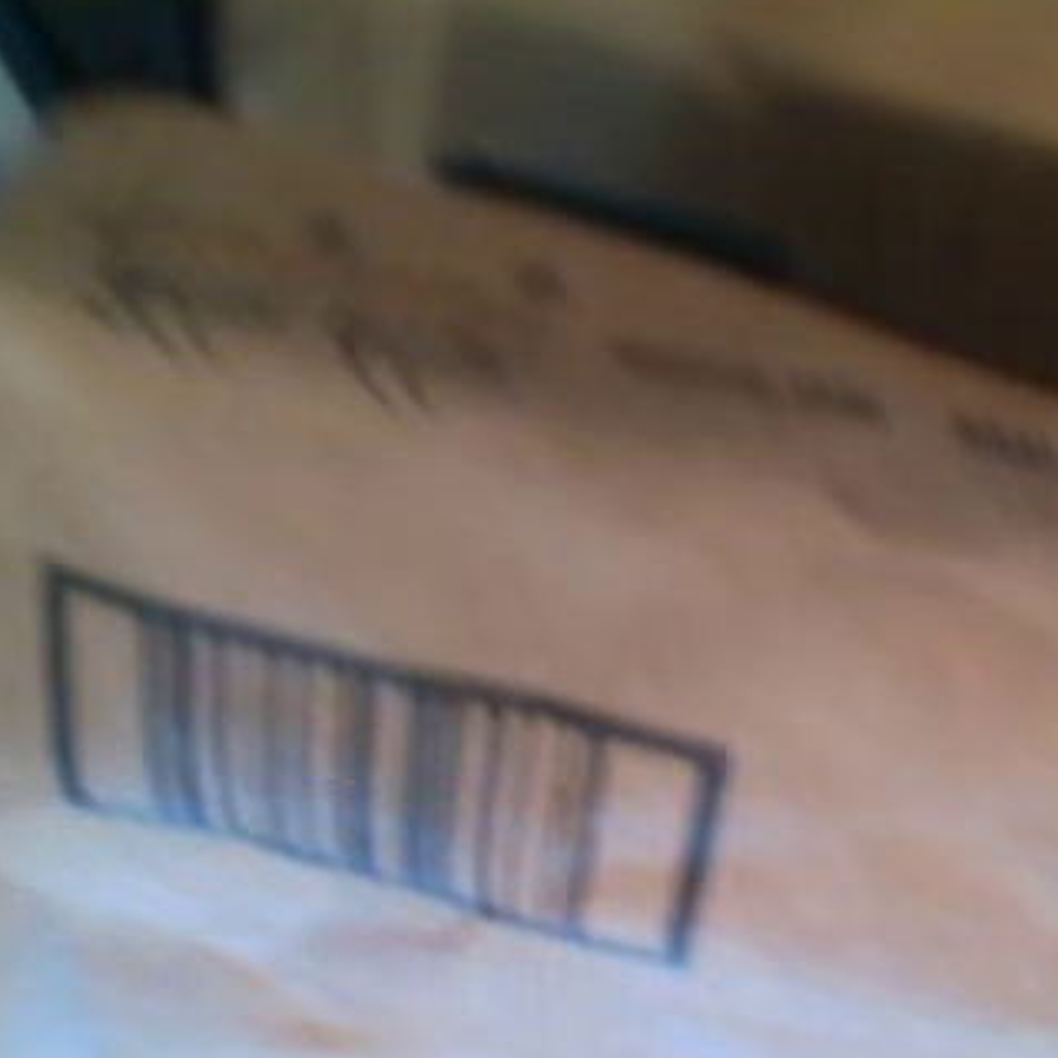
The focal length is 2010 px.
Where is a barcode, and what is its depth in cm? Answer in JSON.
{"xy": [562, 820], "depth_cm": 22.1}
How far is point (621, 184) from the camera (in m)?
0.28
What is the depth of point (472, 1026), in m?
0.27
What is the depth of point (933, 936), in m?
0.22
